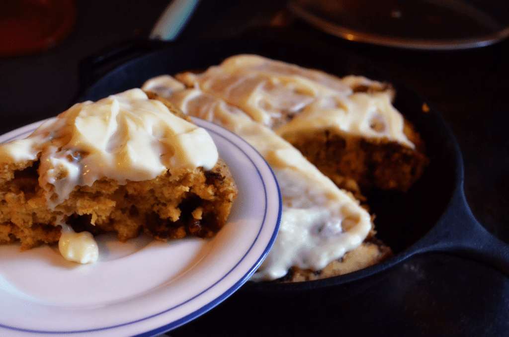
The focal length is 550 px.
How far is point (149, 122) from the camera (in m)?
0.261
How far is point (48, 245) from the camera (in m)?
0.259
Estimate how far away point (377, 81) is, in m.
0.407
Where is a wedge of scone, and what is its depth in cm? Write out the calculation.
Position in the image: (324, 120)
Endpoints: (182, 72), (424, 166)
Apparent size = √((424 - 182)² + (166 - 72)²) = 260 px
Real size ≈ 17.8 cm
Distance from the camera = focal length · real size / apparent size = 550 · 17.8 / 260 = 37.7 cm
